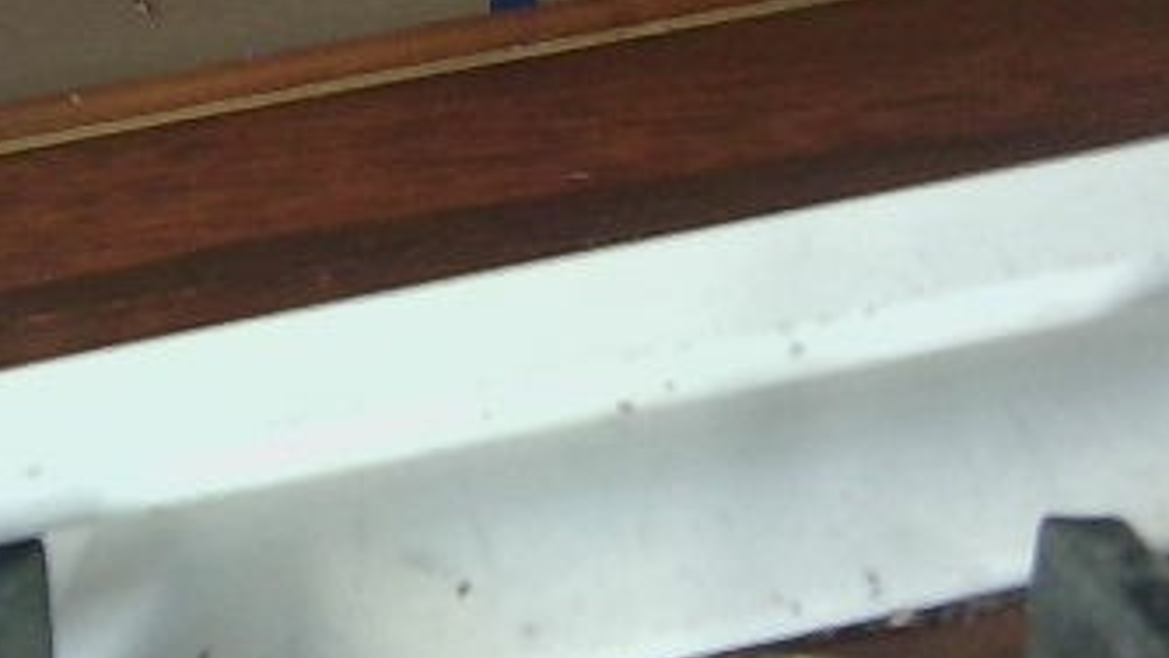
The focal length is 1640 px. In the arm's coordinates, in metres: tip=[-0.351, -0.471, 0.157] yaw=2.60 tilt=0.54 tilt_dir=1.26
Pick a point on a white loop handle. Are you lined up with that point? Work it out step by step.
White loop handle: pixel (673, 456)
Where the gripper would land: (522, 462)
Offset right in the image ≈ 0.017 m
Offset up in the image ≈ -0.005 m
Image right, in the arm's axes = (cos(yaw), sin(yaw)) = (cos(2.60), sin(2.60)) = (-0.857, 0.516)
Image up, in the arm's axes = (-sin(yaw), cos(yaw)) = (-0.516, -0.857)
Move = offset right × image right + offset up × image up = 0.017 × (-0.857, 0.516) + (-0.005) × (-0.516, -0.857) = (-0.012, 0.013) m
Goal = tip + move = (-0.351, -0.471) + (-0.012, 0.013) = (-0.363, -0.458) m
Length of the move = √((-0.012)² + 0.013²) = 0.018 m
Lined up (within 0.02 m)? 0.018 < 0.02, so yes
